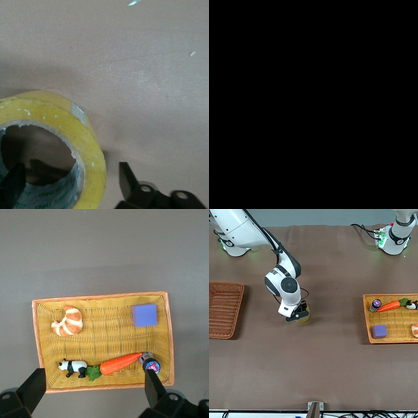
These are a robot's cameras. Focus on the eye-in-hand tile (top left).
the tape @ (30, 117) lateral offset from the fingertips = Left by 2.3 cm
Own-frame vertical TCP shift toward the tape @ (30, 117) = Up
